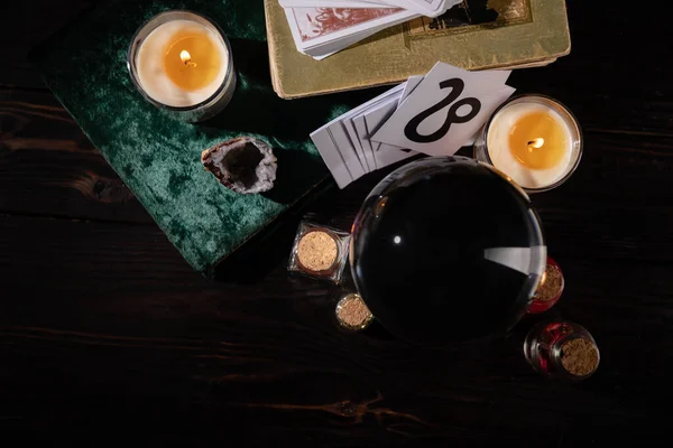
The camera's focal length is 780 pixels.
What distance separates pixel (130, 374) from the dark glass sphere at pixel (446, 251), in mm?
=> 306 mm
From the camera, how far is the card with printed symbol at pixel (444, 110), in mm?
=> 523 mm
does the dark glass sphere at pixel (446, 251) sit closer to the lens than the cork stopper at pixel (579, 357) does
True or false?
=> true
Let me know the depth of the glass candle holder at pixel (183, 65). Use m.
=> 0.55 m
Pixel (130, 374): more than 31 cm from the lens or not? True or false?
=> true
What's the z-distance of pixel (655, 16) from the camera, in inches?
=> 23 in
